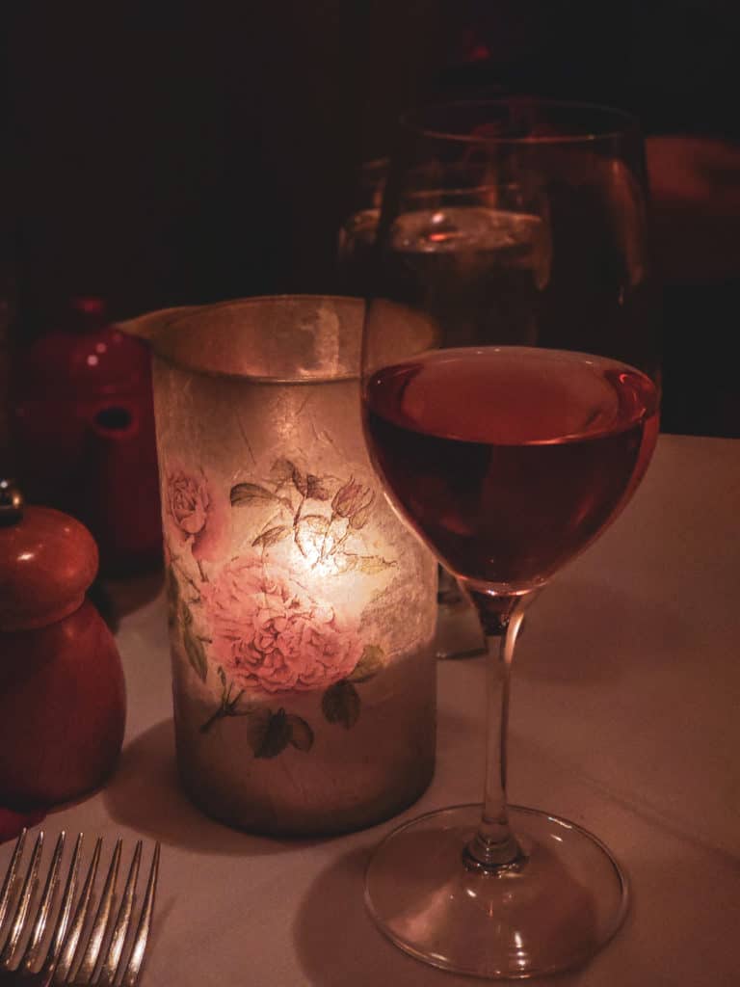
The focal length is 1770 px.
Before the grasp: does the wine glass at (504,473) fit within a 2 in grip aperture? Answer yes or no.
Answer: No
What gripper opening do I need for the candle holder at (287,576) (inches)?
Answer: 2.8 in
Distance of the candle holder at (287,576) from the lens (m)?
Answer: 0.464 m
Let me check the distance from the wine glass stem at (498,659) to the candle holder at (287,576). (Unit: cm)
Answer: 5.9 cm
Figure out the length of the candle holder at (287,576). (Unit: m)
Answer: 0.143 m
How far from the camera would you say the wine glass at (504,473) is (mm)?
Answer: 415 mm
